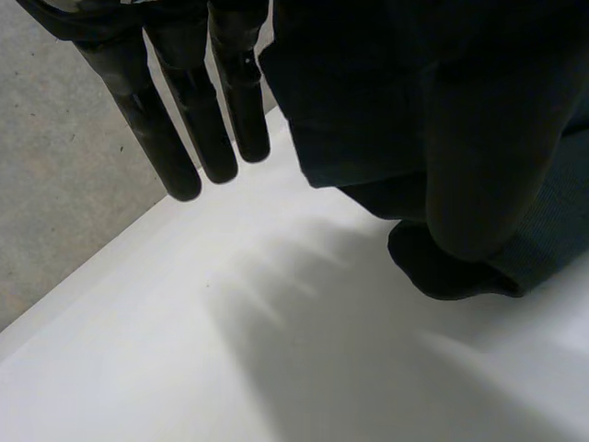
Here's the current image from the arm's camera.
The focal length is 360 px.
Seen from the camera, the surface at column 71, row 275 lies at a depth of 55.5 centimetres.
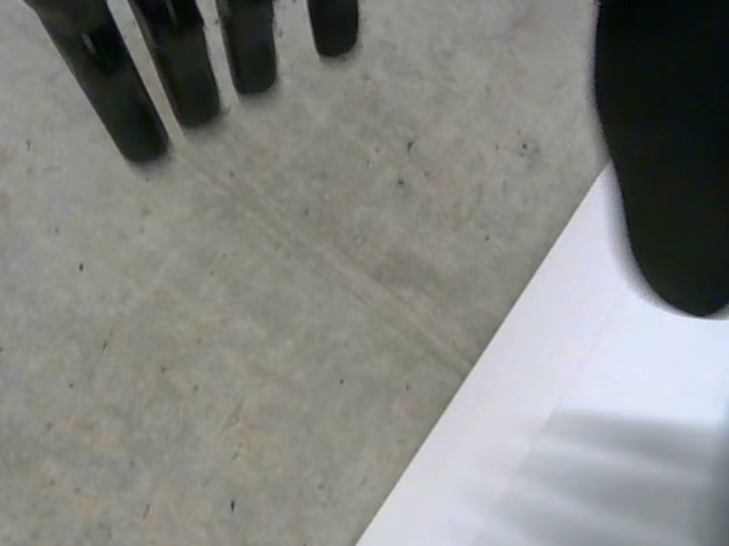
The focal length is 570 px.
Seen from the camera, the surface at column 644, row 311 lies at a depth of 31.6 centimetres.
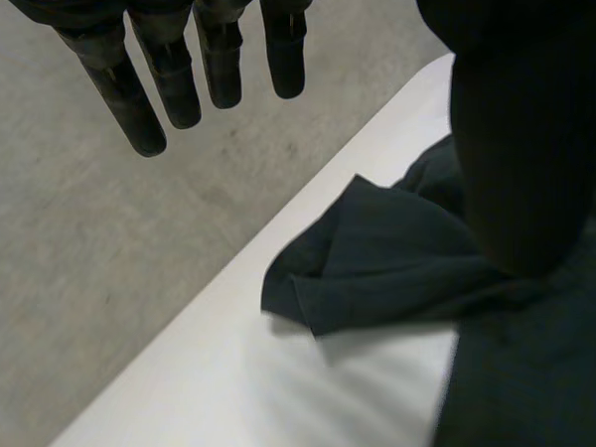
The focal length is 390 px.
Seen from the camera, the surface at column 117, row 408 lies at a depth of 52.5 centimetres.
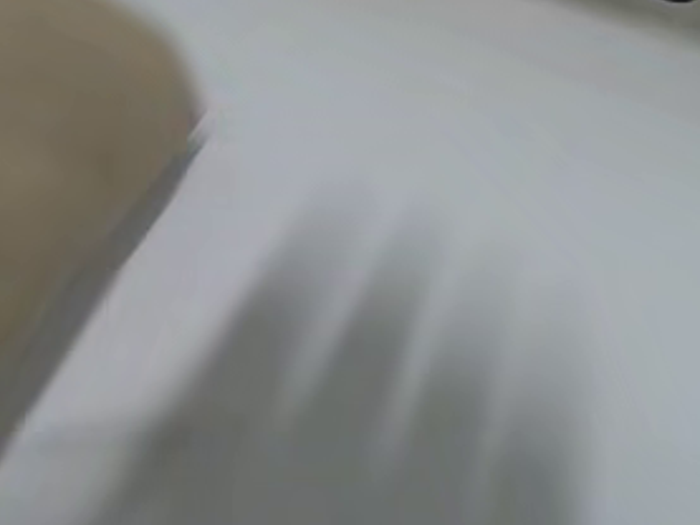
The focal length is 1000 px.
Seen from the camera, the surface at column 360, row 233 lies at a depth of 30.7 centimetres.
